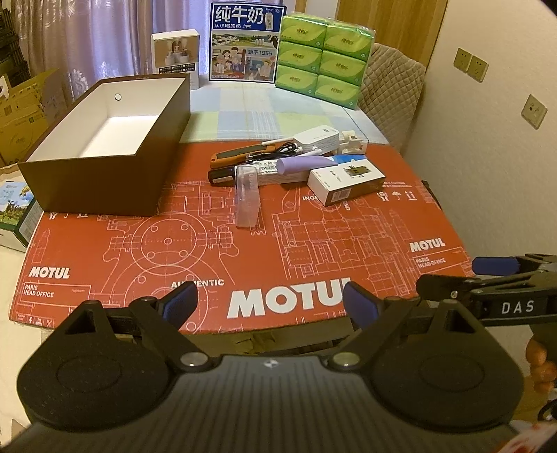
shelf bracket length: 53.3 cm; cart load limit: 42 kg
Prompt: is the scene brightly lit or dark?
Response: brightly lit

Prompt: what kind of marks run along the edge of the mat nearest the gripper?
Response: there's a row of small white oval-like marks along it.

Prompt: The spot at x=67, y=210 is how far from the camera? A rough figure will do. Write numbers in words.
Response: Fourteen inches

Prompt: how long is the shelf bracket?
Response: 53.3 cm

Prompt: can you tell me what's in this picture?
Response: a robot's dark gripper reaches over a table with an orange mat, an open box and a group of assorted items, with green packages stacked behind.

